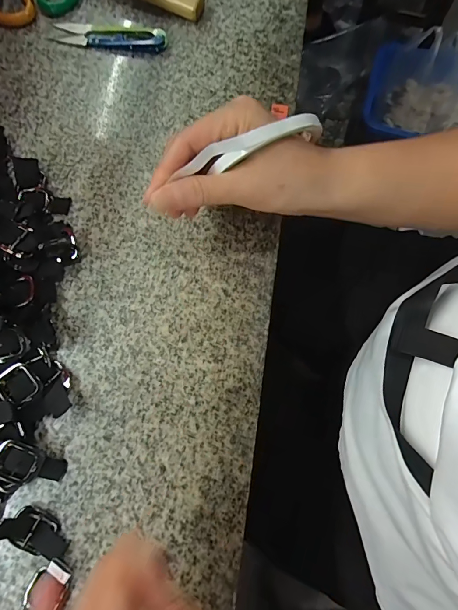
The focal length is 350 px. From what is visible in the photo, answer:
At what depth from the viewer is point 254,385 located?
266mm

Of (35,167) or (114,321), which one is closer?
(114,321)

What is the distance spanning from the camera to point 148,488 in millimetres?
249

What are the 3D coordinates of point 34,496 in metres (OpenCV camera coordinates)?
(-0.138, 0.136, 0.249)

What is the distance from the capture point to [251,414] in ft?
0.854

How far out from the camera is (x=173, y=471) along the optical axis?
251mm

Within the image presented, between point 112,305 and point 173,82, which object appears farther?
point 173,82

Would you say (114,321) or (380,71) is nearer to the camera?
(114,321)

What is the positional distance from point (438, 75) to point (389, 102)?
15.9cm

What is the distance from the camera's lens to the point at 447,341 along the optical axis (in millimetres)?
263

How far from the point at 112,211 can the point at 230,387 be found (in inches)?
7.15

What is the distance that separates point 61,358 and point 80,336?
0.070 ft

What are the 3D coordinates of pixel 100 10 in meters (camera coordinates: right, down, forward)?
(-0.134, -0.308, 0.365)

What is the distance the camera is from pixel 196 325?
27.8 centimetres

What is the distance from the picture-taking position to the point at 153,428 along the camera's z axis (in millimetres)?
258

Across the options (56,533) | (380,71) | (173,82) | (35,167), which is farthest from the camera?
(380,71)

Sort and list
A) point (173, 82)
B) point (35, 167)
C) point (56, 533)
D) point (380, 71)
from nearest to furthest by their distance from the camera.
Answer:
point (56, 533) < point (35, 167) < point (173, 82) < point (380, 71)

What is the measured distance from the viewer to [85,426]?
260 mm

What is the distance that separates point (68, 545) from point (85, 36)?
44.9 cm

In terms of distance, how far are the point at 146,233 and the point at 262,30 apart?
0.244m

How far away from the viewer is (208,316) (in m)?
0.280

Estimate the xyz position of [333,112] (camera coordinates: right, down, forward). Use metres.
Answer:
(0.361, -0.665, 1.207)

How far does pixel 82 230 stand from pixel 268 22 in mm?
281
